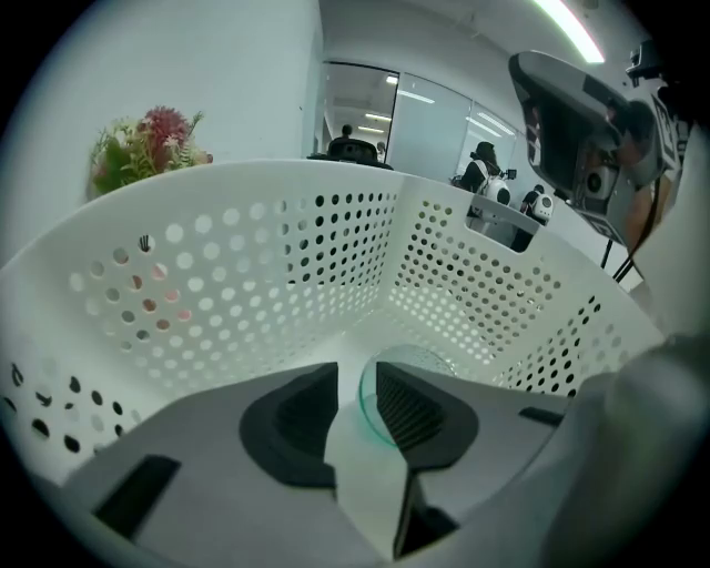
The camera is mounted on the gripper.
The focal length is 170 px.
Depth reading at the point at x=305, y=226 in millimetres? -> It's roughly 120 mm from the lens.
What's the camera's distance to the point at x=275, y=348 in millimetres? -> Approximately 156 mm.
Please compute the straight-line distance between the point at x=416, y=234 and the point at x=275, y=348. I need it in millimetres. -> Straight line: 216 mm.
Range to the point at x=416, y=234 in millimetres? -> Estimated at 211 mm.
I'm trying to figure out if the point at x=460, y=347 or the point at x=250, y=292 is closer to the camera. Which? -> The point at x=250, y=292 is the nearer one.
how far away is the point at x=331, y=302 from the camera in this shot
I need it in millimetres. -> 192 mm or so.
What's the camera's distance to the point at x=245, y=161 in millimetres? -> About 69 mm.
